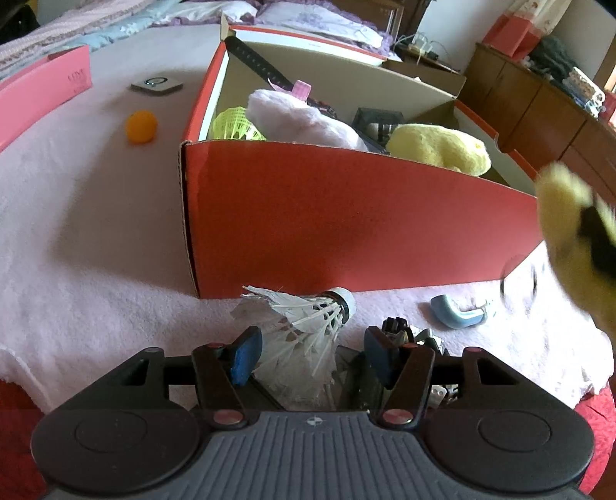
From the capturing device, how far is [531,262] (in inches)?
13.20

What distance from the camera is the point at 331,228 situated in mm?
159

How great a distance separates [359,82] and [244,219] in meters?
0.276

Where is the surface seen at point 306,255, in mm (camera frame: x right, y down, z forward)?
(-5, -5, 173)

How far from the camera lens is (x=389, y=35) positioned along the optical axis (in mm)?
1308

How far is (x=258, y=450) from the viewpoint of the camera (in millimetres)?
49

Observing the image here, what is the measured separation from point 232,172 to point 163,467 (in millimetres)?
109

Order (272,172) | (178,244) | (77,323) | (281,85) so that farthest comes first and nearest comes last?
(281,85)
(178,244)
(77,323)
(272,172)

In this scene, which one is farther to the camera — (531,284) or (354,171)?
(531,284)

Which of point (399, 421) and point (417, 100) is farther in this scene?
point (417, 100)

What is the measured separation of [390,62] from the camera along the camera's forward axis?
483 millimetres

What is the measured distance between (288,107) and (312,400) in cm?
18.3

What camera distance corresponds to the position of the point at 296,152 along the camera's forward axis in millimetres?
115

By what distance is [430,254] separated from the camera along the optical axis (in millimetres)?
204

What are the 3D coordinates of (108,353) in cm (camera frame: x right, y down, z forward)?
(-13.2, 5.8, 14.3)

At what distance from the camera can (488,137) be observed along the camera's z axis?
0.294 meters

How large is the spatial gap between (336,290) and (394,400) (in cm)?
12.4

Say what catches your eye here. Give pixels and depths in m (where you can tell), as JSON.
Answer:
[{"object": "blue clip", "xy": [454, 314], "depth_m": 0.215}, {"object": "orange ball", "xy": [141, 126], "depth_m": 0.255}, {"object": "white shuttlecock", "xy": [304, 319], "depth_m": 0.153}, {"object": "red box", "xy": [347, 215], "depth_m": 0.153}, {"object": "pink box", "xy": [35, 96]}]
